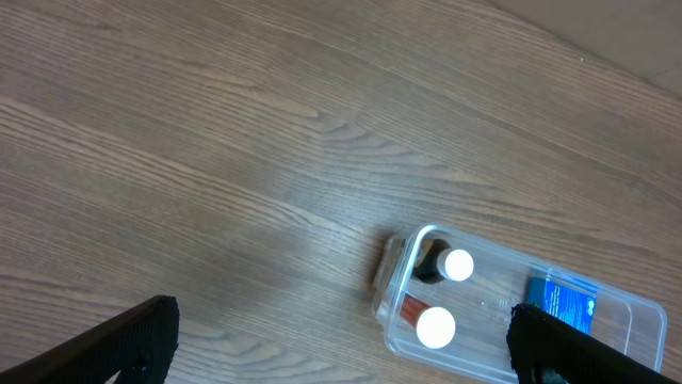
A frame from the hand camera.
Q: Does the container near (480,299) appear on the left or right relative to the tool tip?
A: right
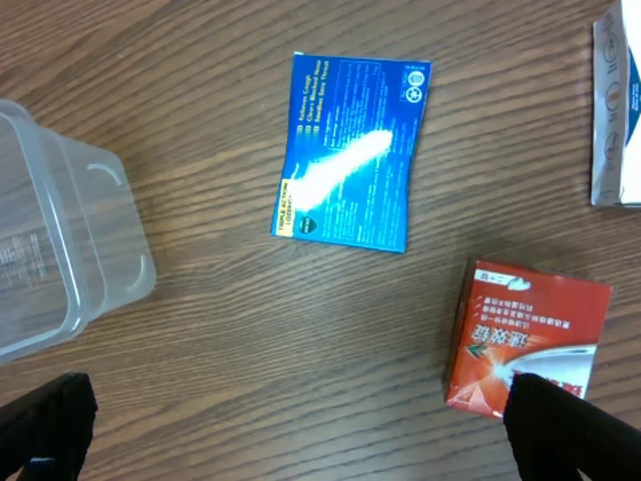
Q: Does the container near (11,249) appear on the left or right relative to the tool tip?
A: left
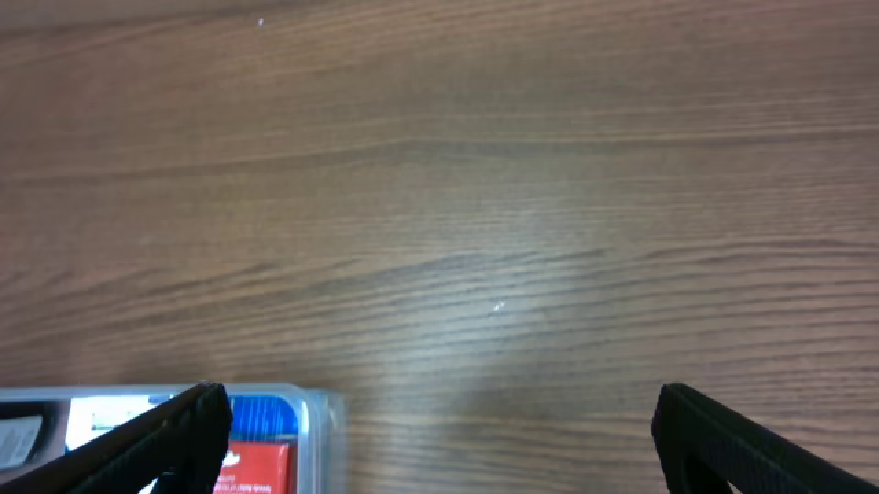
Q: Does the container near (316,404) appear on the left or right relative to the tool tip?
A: left
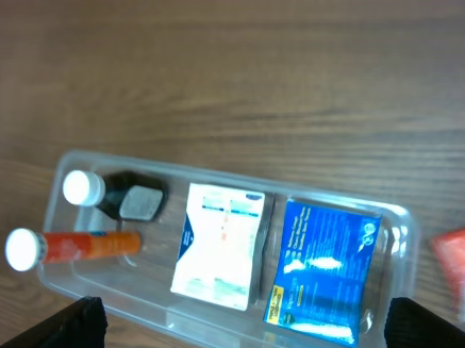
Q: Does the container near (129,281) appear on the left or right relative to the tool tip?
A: left
